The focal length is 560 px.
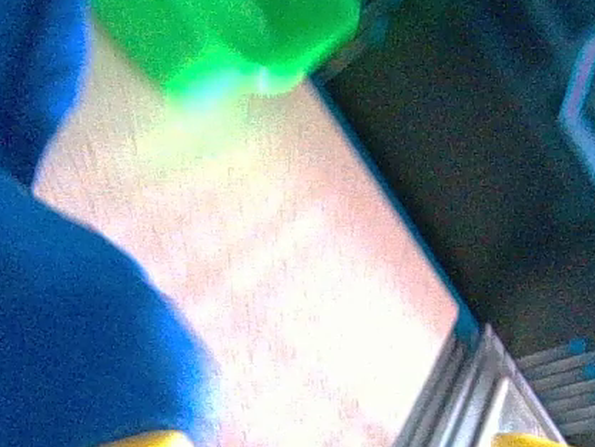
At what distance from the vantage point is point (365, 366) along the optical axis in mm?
498

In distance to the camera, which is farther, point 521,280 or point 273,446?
point 521,280

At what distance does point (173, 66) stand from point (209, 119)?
68mm

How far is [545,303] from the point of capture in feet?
2.059

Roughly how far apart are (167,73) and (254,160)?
109 millimetres

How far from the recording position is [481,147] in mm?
598

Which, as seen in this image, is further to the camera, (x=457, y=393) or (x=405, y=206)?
(x=405, y=206)

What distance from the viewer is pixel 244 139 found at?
1.685ft

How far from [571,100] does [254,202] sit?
324 mm

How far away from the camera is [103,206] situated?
38.6 cm

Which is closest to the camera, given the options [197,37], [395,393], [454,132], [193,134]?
[197,37]

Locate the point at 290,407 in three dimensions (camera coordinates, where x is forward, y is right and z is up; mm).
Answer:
(420, -5, -142)

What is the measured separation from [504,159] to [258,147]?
0.266 meters

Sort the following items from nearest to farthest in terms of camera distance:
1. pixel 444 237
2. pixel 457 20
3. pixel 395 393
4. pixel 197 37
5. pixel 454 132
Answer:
pixel 197 37
pixel 395 393
pixel 457 20
pixel 454 132
pixel 444 237

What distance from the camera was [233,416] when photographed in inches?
15.06

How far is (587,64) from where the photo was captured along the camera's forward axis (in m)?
0.514

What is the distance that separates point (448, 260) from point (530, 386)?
0.197m

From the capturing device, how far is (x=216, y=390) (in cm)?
38.3

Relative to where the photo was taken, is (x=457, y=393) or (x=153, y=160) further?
(x=457, y=393)

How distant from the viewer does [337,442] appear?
1.431ft

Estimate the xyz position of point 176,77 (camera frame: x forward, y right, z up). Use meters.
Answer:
(0.440, -0.093, 0.111)

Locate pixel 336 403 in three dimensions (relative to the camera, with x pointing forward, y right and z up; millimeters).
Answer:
(454, 32, -150)

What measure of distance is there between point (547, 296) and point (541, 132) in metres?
0.194
